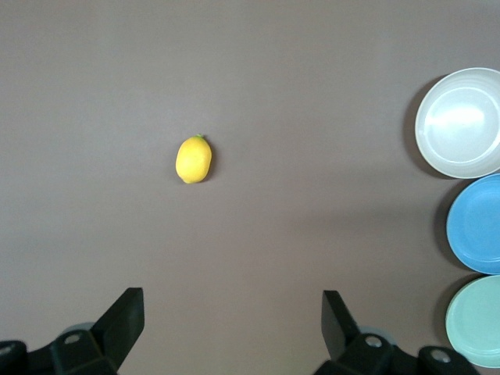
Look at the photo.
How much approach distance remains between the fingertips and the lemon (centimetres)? Around 38.9 cm.
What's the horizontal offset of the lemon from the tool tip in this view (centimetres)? Left: 9.5 cm.
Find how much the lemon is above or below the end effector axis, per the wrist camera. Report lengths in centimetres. Up: 8.4 cm.
